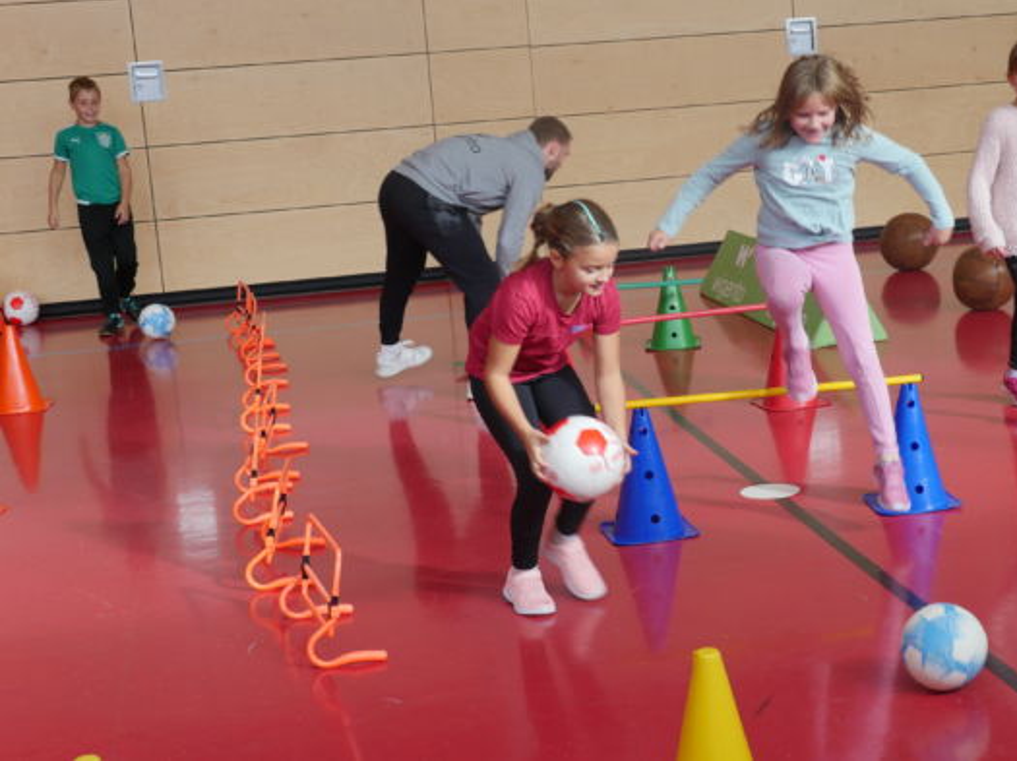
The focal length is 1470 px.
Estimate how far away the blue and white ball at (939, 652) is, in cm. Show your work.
Edge pixels: (944, 602), (944, 691)
Real size ≈ 20.1 cm
Size in pixels = 691 - 602 = 89 px
Depth = focal length × real size / size in pixels = 1470 × 20.1 / 89 = 332.0 cm
